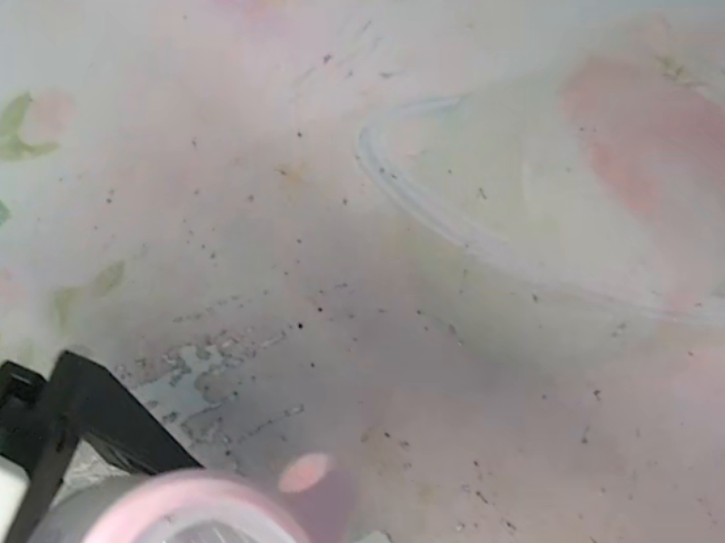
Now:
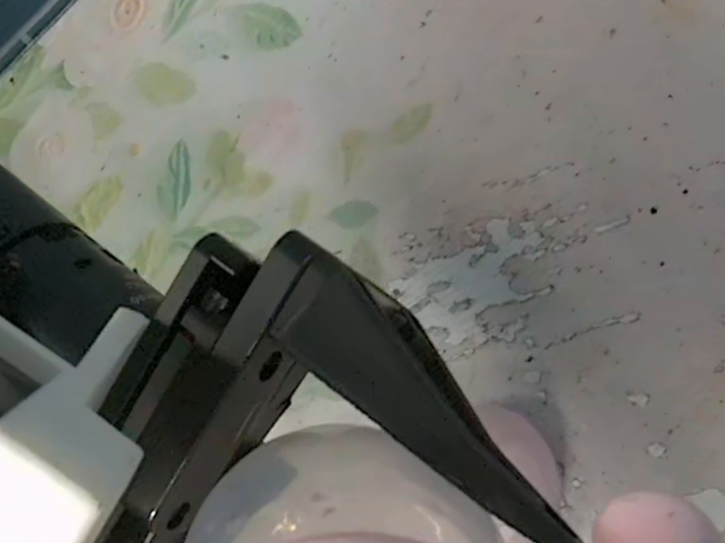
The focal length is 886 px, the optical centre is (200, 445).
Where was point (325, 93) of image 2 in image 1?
[37, 261]
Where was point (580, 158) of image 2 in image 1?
[241, 292]
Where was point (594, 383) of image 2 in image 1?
[277, 464]
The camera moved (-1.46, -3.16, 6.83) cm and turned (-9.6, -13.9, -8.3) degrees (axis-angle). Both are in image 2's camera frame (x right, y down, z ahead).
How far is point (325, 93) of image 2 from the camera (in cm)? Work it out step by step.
Match in image 1: (37, 261)
Lens distortion: small, but non-square pixels can throw off triangulation
Depth by eye ≈ 50.7 cm
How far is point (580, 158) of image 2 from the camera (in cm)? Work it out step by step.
Match in image 1: (241, 292)
Lens distortion: small, but non-square pixels can throw off triangulation
Depth by eye ≈ 43.9 cm
